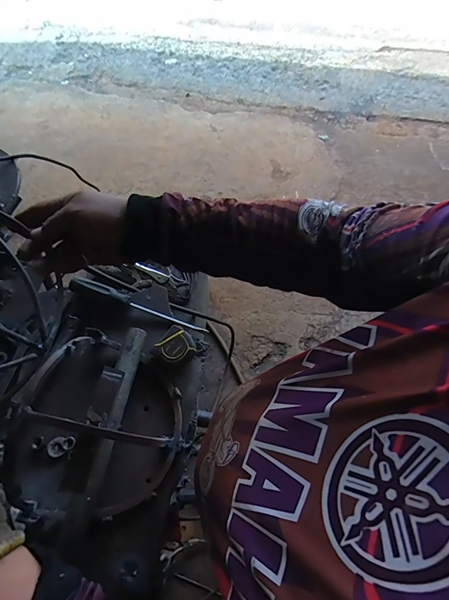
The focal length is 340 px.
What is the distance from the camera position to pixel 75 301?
56.4 centimetres

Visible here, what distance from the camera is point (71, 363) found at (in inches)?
21.29

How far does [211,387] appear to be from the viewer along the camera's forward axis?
52.20 inches

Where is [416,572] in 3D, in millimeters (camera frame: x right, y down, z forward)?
(91, 129, 160)

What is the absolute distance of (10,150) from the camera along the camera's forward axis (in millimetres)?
1929

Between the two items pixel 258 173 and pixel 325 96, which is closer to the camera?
pixel 258 173

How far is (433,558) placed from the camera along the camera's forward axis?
159 mm

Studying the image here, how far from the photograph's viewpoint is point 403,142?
7.090 ft

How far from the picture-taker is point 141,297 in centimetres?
58.4

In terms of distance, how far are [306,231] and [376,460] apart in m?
0.215

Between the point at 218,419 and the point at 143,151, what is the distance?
6.363 ft

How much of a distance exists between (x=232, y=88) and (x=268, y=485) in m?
2.585

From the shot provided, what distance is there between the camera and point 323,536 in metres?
0.204

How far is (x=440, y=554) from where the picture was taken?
158 millimetres

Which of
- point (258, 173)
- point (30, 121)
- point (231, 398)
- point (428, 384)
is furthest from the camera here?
point (30, 121)

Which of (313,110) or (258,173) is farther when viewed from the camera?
(313,110)

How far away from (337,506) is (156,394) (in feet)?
1.155

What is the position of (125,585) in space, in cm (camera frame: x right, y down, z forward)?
(-12.5, 36.1, 42.6)

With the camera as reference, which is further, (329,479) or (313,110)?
(313,110)

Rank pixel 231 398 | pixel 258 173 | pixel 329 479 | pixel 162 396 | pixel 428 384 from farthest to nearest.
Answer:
pixel 258 173 → pixel 162 396 → pixel 231 398 → pixel 329 479 → pixel 428 384

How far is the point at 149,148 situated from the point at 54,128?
1.884ft

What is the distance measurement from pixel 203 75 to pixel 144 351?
2.428 m

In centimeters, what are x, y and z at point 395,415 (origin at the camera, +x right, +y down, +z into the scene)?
(10.7, 7.3, 21.1)
